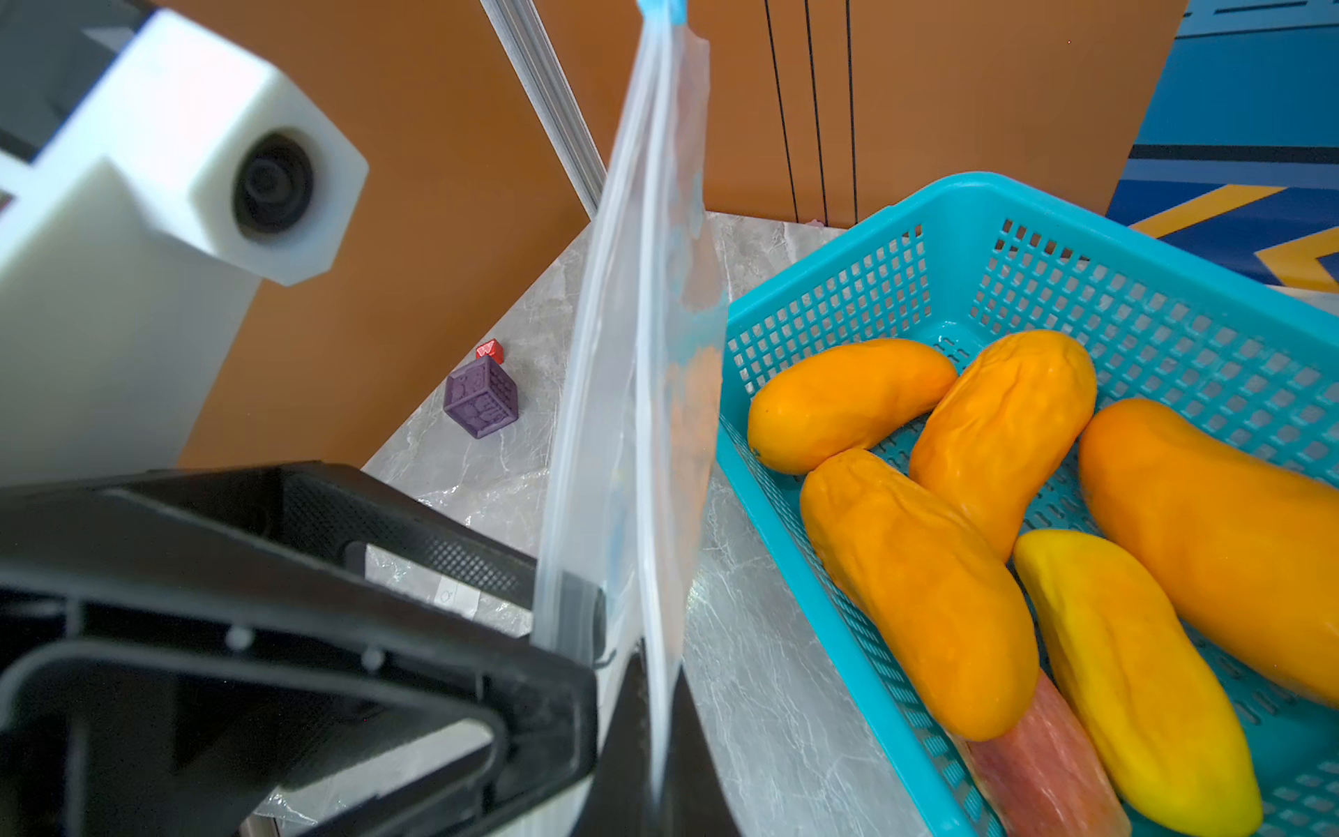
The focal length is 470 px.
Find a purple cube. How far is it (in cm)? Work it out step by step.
Pixel: (482, 398)
Edges: (445, 412), (510, 378)
Span in pixels = √((510 - 445)² + (412 - 378)²) = 73 px
Actual span ≈ 7.6 cm
Depth = focal length · actual span / span in pixels = 470 · 7.6 / 73 = 48.9 cm
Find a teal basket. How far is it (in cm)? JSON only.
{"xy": [941, 218], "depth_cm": 34.4}
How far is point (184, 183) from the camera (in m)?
0.07
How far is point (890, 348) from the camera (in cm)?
33.8
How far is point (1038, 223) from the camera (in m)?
0.30
